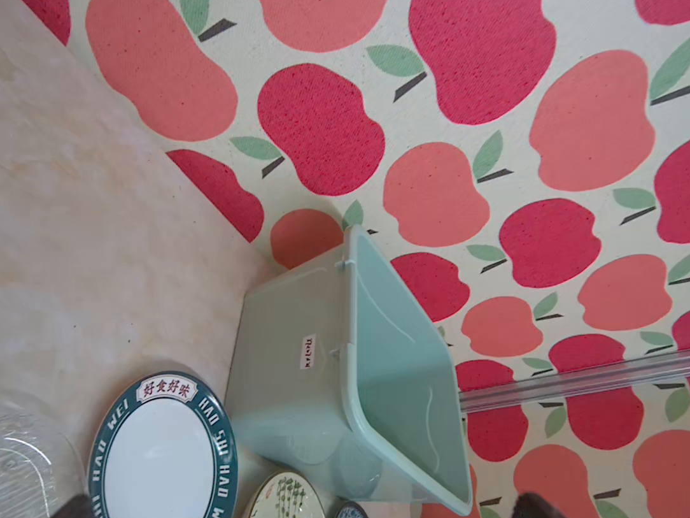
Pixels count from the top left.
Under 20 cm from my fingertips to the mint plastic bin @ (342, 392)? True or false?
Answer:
false
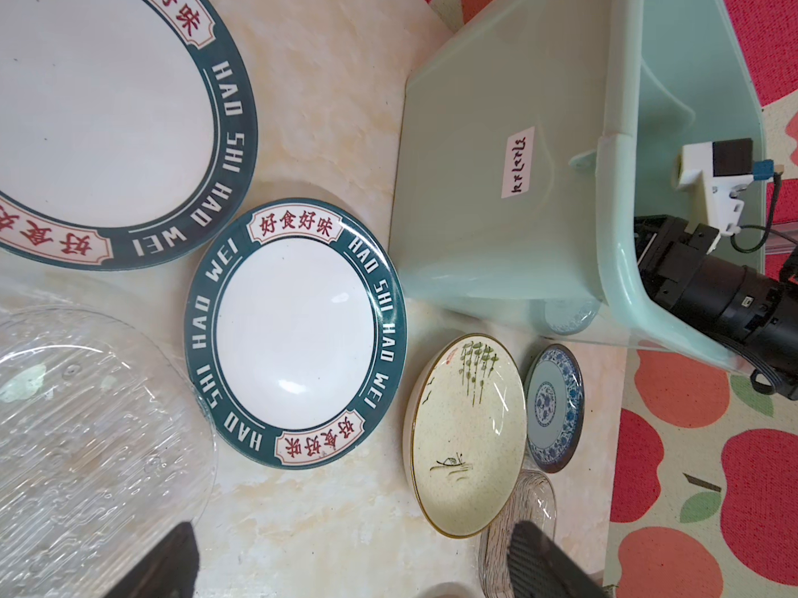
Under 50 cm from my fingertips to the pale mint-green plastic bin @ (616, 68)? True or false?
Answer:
true
